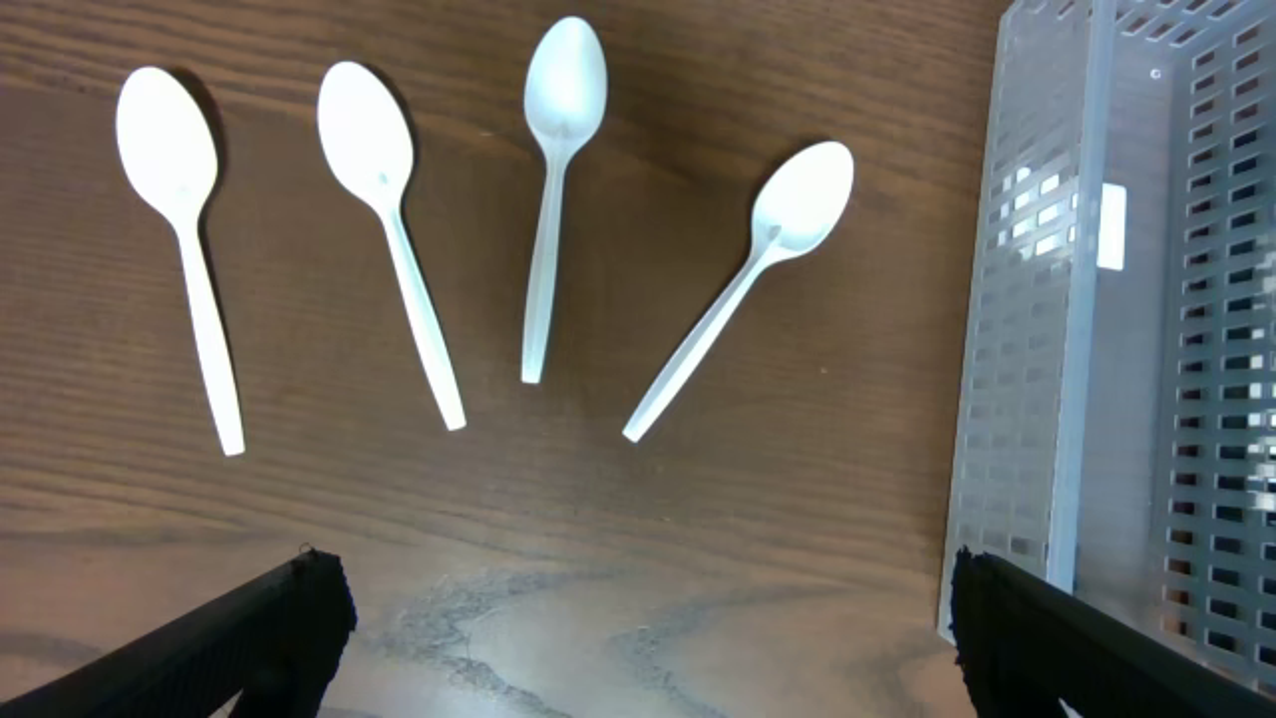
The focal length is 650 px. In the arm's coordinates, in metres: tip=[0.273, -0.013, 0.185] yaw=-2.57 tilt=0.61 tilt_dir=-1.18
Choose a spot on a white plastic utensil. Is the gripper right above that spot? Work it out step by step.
White plastic utensil: at (365, 136)
Spot straight below the gripper: (587, 497)
Offset right in the picture ≈ -0.103 m
Offset up in the picture ≈ 0.160 m
Picture right, in the arm's axes = (cos(yaw), sin(yaw)) = (cos(-2.57), sin(-2.57)) = (-0.841, -0.541)
Picture up, in the arm's axes = (-sin(yaw), cos(yaw)) = (0.541, -0.841)
Move = offset right * picture right + offset up * picture up = -0.103 * (-0.841, -0.541) + 0.160 * (0.541, -0.841) = (0.173, -0.079) m
Target = tip + move = (0.273, -0.013) + (0.173, -0.079) = (0.446, -0.092) m
Length of the move = sqrt(0.173^2 + (-0.079)^2) = 0.190 m
Lined up (within 0.02 m)? 0.190 >= 0.02, so no
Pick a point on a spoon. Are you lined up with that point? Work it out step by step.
Spoon: at (800, 206)
Spot straight below the gripper: (587, 497)
Offset right in the picture ≈ 0.097 m
Offset up in the picture ≈ 0.136 m
Picture right, in the arm's axes = (cos(yaw), sin(yaw)) = (cos(-2.57), sin(-2.57)) = (-0.841, -0.541)
Picture up, in the arm's axes = (-sin(yaw), cos(yaw)) = (0.541, -0.841)
Move = offset right * picture right + offset up * picture up = 0.097 * (-0.841, -0.541) + 0.136 * (0.541, -0.841) = (-0.008, -0.167) m
Target = tip + move = (0.273, -0.013) + (-0.008, -0.167) = (0.265, -0.180) m
Length of the move = sqrt((-0.008)^2 + (-0.167)^2) = 0.167 m
Lined up (within 0.02 m)? 0.167 >= 0.02, so no
